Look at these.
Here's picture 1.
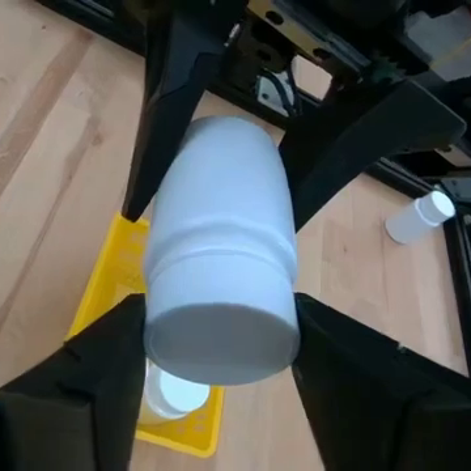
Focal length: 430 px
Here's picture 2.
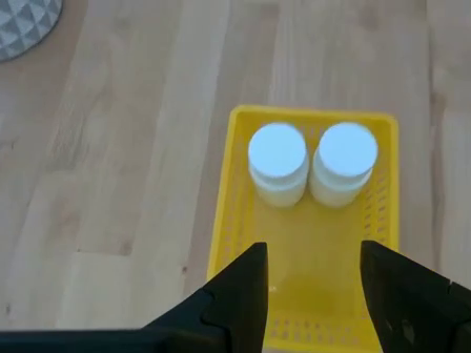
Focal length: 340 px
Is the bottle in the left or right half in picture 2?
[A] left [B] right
B
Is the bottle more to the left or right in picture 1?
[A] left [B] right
B
